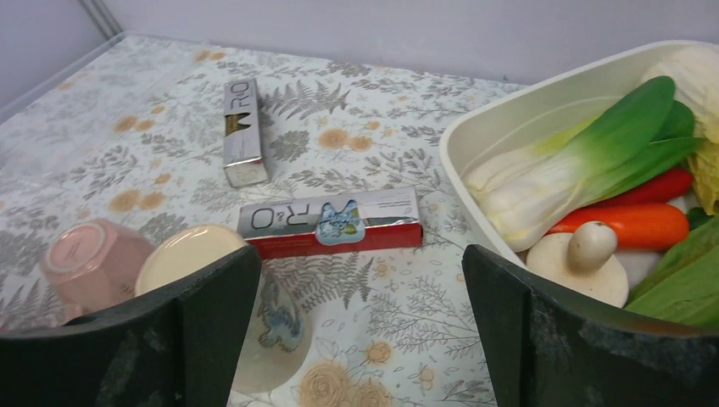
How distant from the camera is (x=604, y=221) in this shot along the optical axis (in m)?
0.327

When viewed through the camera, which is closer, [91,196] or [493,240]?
[493,240]

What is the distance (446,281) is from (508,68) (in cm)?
34.8

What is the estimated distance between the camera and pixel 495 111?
1.262ft

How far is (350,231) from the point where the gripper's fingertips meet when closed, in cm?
21.2

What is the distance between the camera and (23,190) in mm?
521

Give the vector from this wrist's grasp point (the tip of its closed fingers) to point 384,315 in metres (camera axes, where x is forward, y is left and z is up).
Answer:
(0.195, -0.021, -0.082)

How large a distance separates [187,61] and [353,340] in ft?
2.049

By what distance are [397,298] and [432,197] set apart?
0.128m

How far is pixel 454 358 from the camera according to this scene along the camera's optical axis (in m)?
0.313

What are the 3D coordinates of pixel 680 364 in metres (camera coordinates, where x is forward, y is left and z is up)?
(0.049, -0.043, -0.021)

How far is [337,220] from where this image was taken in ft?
1.205

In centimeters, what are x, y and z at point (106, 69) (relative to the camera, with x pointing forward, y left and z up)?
(71.1, 50.3, 27.0)

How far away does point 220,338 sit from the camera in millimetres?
108

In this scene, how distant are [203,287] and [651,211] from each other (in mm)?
377

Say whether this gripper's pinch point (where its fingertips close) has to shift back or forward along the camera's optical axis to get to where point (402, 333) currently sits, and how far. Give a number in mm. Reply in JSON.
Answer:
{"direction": "forward", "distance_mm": 182}

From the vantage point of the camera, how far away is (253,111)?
1.620 ft

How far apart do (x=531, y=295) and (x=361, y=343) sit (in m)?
0.263

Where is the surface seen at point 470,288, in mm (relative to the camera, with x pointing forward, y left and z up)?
(142, -42, -31)

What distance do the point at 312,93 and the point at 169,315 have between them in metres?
0.535

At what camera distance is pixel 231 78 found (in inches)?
24.95

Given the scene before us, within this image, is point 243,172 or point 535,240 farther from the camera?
point 243,172

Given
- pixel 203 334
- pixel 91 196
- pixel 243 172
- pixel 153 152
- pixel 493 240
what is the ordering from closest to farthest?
pixel 203 334 → pixel 493 240 → pixel 243 172 → pixel 91 196 → pixel 153 152

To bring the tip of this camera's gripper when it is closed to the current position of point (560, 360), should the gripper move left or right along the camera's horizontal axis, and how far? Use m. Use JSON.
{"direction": "right", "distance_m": 0.043}

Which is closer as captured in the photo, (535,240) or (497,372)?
(497,372)

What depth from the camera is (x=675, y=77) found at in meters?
0.368

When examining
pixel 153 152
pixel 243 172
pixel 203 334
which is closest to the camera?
pixel 203 334
